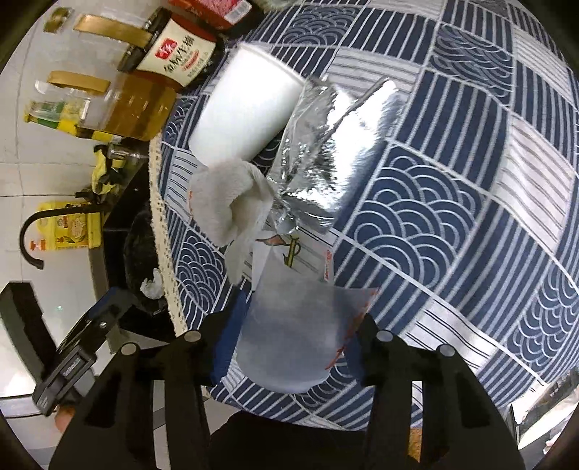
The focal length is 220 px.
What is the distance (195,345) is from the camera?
0.069 meters

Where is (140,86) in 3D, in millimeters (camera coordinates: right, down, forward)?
(-197, -211, 201)

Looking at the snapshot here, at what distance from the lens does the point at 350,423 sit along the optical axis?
14.0 cm

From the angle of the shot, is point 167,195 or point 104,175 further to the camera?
point 104,175

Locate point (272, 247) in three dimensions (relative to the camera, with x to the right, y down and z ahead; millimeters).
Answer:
(-8, 4, 149)

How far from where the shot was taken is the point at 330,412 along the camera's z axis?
5.89 inches

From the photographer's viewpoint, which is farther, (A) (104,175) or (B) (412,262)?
(A) (104,175)

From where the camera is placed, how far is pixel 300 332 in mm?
92

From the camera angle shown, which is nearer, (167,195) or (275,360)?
(275,360)

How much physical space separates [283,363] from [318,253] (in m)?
0.081

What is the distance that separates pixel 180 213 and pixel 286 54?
0.667 ft

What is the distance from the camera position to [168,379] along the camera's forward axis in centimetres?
5.1

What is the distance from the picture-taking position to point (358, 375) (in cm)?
6.6

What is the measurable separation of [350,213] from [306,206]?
0.130ft

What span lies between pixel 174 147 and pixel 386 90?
9.76 inches

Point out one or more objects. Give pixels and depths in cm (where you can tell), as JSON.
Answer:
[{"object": "silver foil bag", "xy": [325, 155], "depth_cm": 10.2}, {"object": "white work glove", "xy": [231, 202]}, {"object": "frosted white plastic packet", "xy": [289, 340], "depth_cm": 9.3}, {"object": "white paper cup", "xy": [246, 112], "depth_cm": 12.4}]

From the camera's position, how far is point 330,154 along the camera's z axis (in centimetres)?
10.2

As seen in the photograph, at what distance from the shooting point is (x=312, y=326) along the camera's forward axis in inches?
3.59
